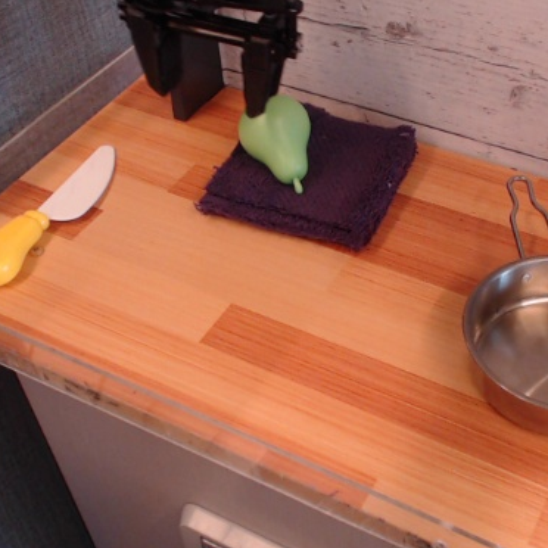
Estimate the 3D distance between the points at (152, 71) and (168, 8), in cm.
3.6
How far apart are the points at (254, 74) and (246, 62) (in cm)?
0.7
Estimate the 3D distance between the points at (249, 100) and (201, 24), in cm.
4.6
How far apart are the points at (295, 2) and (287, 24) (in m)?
0.011
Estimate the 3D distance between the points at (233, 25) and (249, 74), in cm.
2.6
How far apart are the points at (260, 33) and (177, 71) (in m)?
0.078
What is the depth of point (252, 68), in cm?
46.7
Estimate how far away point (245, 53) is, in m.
0.462
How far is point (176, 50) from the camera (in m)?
0.504
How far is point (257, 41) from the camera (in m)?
0.455
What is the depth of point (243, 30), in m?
0.465
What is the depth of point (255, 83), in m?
0.473
